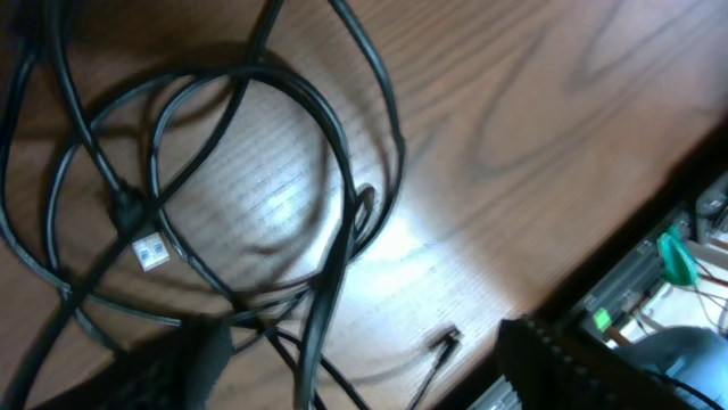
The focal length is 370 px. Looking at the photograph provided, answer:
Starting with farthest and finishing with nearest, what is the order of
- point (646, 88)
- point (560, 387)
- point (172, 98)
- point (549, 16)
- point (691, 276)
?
1. point (691, 276)
2. point (646, 88)
3. point (549, 16)
4. point (172, 98)
5. point (560, 387)

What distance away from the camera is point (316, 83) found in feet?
0.572

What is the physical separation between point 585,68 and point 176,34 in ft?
0.795

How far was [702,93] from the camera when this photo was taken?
0.309 m

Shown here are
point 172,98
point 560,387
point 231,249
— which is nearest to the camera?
point 560,387

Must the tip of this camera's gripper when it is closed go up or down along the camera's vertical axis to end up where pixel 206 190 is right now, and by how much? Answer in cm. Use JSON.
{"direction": "up", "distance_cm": 4.0}

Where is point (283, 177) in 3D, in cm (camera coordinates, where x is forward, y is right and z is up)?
(18.3, -4.1, 1.4)

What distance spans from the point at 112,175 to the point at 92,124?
0.068 feet

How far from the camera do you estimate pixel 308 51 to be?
0.168 m

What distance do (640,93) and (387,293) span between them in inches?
9.54

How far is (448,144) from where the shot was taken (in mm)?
218

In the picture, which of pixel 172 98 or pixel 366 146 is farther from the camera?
pixel 366 146

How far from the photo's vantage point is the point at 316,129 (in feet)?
0.597

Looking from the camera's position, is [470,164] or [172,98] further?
[470,164]

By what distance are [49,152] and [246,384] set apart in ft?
0.514

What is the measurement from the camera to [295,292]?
8.24 inches

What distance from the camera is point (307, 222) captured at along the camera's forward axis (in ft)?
0.648

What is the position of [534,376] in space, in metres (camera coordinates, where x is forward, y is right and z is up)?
(0.091, 0.042, -0.043)

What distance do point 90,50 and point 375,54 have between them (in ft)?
0.381

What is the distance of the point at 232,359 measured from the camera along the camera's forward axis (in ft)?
0.681

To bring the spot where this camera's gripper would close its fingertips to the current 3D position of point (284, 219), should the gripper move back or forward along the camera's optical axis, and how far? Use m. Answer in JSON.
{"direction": "forward", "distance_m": 0.096}

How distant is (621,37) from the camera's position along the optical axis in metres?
0.247

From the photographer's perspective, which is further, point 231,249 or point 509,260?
point 509,260

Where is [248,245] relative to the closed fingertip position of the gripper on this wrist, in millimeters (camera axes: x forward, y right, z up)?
(93, -59, 13)

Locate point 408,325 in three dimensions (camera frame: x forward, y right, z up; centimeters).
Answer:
(25.8, 2.9, -8.3)

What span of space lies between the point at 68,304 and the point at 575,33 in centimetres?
30.8

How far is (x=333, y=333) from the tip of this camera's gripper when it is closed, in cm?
14.6
